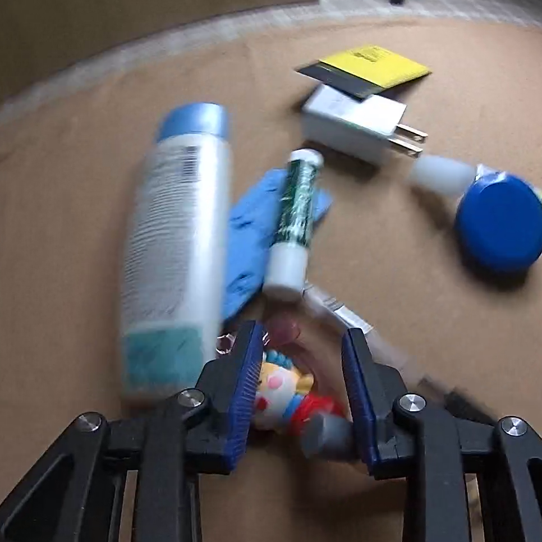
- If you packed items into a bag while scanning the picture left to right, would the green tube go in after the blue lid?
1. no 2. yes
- 1
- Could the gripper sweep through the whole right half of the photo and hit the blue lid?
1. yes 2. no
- 1
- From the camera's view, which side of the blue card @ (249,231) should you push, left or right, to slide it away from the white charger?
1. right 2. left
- 1
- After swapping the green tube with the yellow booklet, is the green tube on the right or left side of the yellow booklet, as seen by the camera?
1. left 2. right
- 2
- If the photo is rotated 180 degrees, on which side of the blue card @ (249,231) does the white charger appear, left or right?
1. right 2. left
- 2
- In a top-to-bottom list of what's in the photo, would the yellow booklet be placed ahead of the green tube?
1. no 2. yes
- 2
